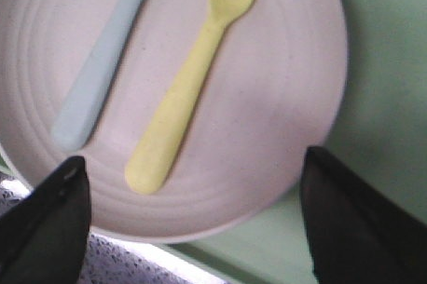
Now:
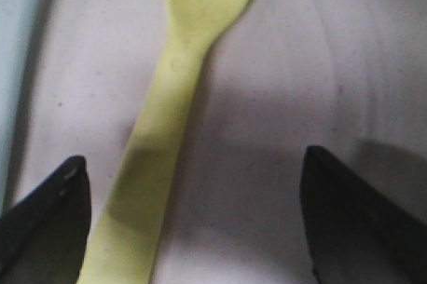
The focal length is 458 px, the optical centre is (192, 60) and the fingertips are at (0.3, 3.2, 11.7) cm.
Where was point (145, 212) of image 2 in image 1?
[181, 107]
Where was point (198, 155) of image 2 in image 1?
[213, 83]
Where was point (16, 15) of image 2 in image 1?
out of view
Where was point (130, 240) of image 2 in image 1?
[170, 125]
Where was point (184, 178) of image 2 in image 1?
[204, 94]
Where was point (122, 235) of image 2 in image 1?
[165, 120]
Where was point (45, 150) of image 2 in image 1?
[131, 71]
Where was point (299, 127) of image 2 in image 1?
[269, 74]
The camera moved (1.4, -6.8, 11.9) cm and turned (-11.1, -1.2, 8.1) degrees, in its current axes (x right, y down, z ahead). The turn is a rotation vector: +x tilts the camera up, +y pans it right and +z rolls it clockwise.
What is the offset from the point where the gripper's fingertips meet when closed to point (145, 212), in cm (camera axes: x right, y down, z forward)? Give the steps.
Match in image 1: (181, 107)
Lens distortion: small
Without the rotation = (181, 107) rotated by (11.1, 1.2, -8.1) degrees = (191, 19)
Disparity in y = 19 - 212 = -193 px
Pixels from centre = 19 - 60 = -41 px
Depth = (focal length × move down - pixels from centre × move ahead) / disparity = (458 × (-6.8) - (-41) × 11.9) / (-193) = (-3114.4 - (-487.9)) / (-193) = -2626.5 / (-193) = 13.6 cm
Right of the camera = (x - centre x) × depth / focal length = (145 - 192) × 13.6 / 458 = -1.4 cm
Down from the camera = (y - centre y) × depth / focal length = (212 - 60) × 13.6 / 458 = 4.5 cm
From the fingertips = (right, down, depth) - fingertips = (-1.4, 4.5, 13.6) - (0.3, 3.2, 11.7) = (-1.7, 1.3, 1.9) cm
Between the fingers? no
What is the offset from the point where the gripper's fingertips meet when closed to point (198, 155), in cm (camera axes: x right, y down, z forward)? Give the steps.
Match in image 1: (213, 83)
Lens distortion: small
Without the rotation = (213, 83) rotated by (11.1, 1.2, -8.1) degrees = (220, -10)
Disparity in y = -10 - 155 = -165 px
Pixels from centre = -10 - 60 = -70 px
Depth = (focal length × move down - pixels from centre × move ahead) / disparity = (458 × (-6.8) - (-70) × 11.9) / (-165) = (-3114.4 - (-833)) / (-165) = -2281.4 / (-165) = 13.8 cm
Right of the camera = (x - centre x) × depth / focal length = (198 - 192) × 13.8 / 458 = 0.2 cm
Down from the camera = (y - centre y) × depth / focal length = (155 - 60) × 13.8 / 458 = 2.9 cm
From the fingertips = (right, down, depth) - fingertips = (0.2, 2.9, 13.8) - (0.3, 3.2, 11.7) = (-0.1, -0.3, 2.1) cm
Between the fingers? no
